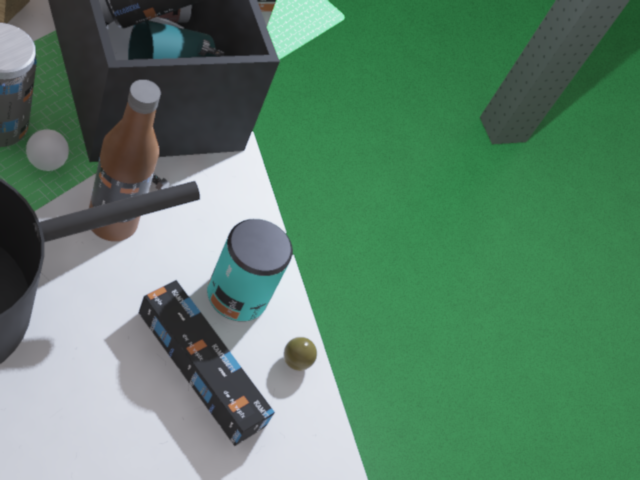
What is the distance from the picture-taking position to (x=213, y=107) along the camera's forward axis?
4.116ft

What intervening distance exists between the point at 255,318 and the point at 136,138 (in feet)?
0.85

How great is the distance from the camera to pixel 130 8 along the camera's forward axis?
1227 mm

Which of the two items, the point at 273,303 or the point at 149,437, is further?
the point at 273,303

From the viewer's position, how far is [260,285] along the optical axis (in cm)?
114.6

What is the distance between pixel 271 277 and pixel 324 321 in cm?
112.9

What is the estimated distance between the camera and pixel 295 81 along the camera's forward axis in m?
2.62

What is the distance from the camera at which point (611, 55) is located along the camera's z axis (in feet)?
10.02

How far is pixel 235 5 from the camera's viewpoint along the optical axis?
1.30m

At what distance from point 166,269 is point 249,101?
22.5 centimetres

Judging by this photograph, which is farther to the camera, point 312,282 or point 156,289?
point 312,282

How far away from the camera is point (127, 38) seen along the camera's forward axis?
4.493ft

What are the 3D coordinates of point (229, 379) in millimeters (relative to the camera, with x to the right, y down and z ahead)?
(-96, 148, 1124)

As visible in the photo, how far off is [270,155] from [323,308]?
1.353ft

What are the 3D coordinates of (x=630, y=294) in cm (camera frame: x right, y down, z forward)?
(75.3, 13.2, 256.4)

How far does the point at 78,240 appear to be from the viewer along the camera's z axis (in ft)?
3.96

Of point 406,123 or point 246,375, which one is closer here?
point 246,375

